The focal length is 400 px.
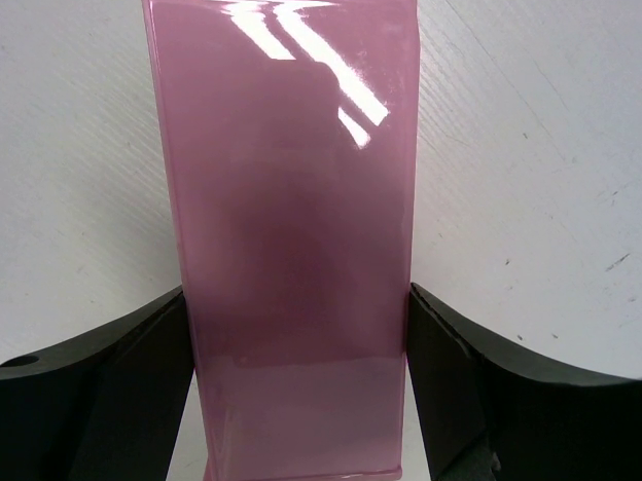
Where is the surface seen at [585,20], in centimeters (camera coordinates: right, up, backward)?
(12.1, 10.1, -18.3)

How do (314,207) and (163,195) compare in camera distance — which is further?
(163,195)

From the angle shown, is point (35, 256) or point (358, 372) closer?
point (358, 372)

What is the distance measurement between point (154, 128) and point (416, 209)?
135mm

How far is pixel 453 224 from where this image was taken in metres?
0.214

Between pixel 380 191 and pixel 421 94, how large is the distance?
0.098 metres

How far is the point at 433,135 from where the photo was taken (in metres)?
0.197

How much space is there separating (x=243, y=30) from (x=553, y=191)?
182 millimetres

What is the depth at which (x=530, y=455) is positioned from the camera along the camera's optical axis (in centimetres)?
6.2

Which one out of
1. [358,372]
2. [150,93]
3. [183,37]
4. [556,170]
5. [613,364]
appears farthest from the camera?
[613,364]

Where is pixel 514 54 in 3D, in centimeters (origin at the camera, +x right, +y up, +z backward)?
(9.0, 8.6, -18.7)

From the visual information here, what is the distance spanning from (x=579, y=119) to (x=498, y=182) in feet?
0.158

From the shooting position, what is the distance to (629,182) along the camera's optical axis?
0.690ft

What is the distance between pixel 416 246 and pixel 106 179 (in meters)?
0.161

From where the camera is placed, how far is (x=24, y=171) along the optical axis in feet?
0.636

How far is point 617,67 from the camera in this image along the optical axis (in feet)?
0.626

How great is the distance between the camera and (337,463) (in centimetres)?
14.8

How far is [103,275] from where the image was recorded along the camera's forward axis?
0.214 m

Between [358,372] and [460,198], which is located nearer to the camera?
[358,372]

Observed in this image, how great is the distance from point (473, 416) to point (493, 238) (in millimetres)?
155

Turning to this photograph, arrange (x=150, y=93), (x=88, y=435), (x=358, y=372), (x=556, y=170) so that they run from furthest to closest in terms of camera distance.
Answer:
1. (x=556, y=170)
2. (x=150, y=93)
3. (x=358, y=372)
4. (x=88, y=435)

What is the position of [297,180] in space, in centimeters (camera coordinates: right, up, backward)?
(-0.6, 1.7, -11.2)

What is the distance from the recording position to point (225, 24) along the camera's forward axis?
9.8cm
